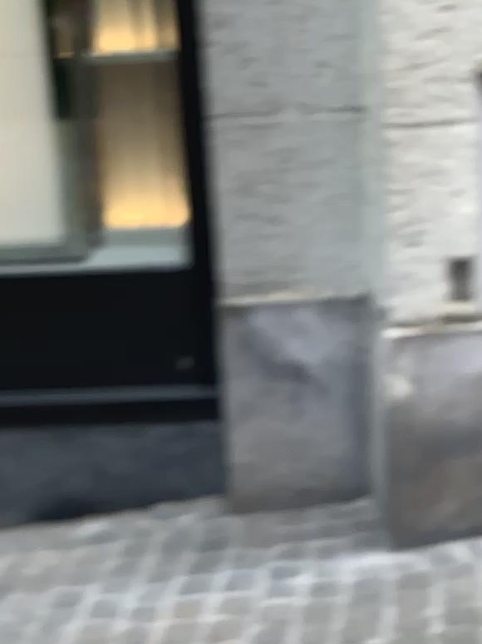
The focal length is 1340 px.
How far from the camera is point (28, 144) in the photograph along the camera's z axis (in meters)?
3.52

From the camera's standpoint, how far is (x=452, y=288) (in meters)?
3.01

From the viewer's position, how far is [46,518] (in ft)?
12.0

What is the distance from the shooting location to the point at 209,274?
343 centimetres

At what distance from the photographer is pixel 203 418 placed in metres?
3.56

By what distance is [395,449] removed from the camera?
3111 mm

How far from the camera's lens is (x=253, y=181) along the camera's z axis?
325 centimetres

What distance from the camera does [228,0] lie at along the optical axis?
3.11 m

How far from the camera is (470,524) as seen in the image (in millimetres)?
3172

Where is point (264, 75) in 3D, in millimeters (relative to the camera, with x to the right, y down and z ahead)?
(57, -575, 3178)

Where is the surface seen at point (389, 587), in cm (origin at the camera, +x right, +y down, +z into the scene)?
(33, 59, 298)
